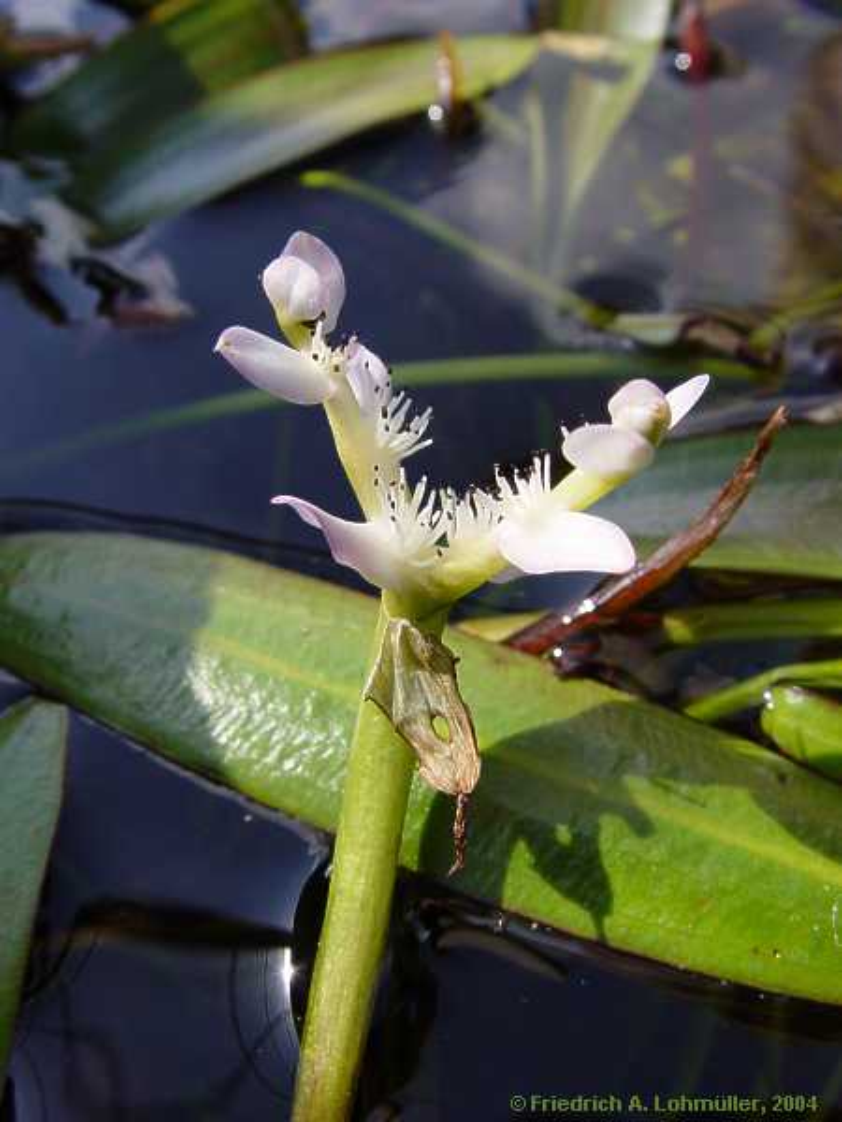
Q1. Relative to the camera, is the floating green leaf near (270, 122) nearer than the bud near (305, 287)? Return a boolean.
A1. False

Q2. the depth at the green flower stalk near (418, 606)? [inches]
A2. It's 7.3 inches away.

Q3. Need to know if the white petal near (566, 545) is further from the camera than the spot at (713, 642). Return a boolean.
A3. False

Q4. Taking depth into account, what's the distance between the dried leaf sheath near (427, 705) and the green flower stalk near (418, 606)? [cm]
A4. Somewhere around 1.1 centimeters.

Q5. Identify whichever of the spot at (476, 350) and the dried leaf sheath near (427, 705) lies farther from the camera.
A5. It would be the spot at (476, 350).

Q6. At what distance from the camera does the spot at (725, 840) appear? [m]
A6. 0.208 meters.

